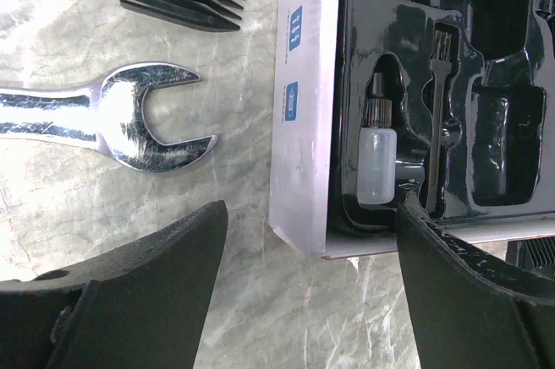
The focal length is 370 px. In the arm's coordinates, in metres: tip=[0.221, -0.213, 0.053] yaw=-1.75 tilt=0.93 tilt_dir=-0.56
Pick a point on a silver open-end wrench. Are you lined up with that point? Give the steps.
Silver open-end wrench: at (87, 116)
Going straight down, the gripper lands at: (309, 211)
Error right in the image ~ -0.081 m
Error up in the image ~ 0.037 m
Image right, in the arm's axes = (cos(yaw), sin(yaw)) = (cos(-1.75), sin(-1.75)) = (-0.178, -0.984)
Image up, in the arm's axes = (-sin(yaw), cos(yaw)) = (0.984, -0.178)
Move = error right * image right + error up * image up = -0.081 * (-0.178, -0.984) + 0.037 * (0.984, -0.178) = (0.051, 0.073) m
New position = tip + move = (0.221, -0.213) + (0.051, 0.073) = (0.272, -0.140) m
Length of the move = sqrt(0.051**2 + 0.073**2) = 0.089 m
Lined up (within 0.02 m)? 0.089 >= 0.02, so no
